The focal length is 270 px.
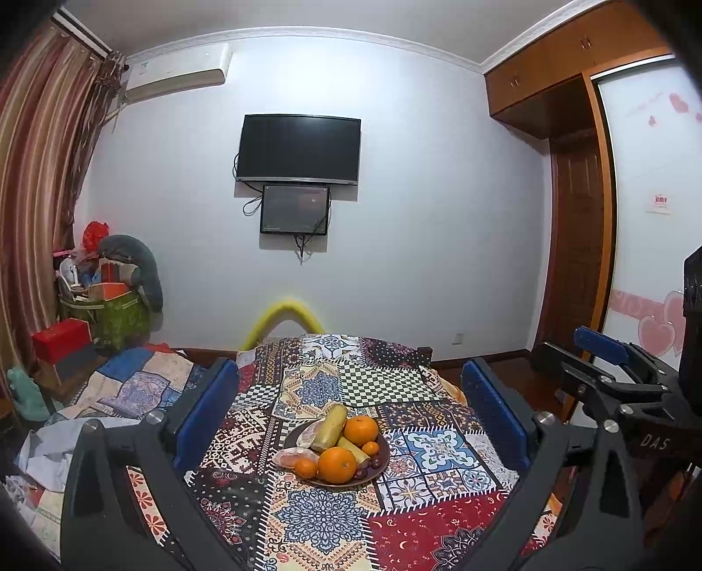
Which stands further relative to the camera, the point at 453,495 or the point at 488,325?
the point at 488,325

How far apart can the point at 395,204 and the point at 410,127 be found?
1.874ft

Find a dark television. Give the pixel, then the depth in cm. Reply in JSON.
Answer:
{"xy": [299, 149], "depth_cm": 143.7}

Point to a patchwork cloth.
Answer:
(324, 522)

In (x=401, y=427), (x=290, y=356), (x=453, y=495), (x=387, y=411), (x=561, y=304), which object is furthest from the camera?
(x=561, y=304)

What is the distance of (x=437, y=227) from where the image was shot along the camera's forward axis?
1.747 m

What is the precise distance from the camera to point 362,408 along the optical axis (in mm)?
598

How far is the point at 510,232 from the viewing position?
73.33 inches

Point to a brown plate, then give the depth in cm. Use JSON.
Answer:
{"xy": [382, 457], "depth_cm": 41.5}

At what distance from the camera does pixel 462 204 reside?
5.739 feet

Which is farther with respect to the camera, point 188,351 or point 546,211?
point 546,211

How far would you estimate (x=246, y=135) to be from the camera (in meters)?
1.361

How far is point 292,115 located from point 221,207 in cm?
71.4

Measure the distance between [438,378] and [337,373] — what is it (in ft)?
1.125

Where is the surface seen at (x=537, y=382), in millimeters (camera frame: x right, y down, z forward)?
(1446, 773, 1635)

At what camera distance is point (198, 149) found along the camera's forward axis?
137.7 centimetres

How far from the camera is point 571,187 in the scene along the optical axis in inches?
60.32

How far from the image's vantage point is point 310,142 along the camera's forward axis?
144.0 centimetres

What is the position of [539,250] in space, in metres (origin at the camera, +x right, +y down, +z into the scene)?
(1.660, -0.291, 1.951)

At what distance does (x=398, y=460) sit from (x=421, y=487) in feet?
0.258

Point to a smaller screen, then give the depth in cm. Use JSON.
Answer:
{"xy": [295, 210], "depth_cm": 149.9}
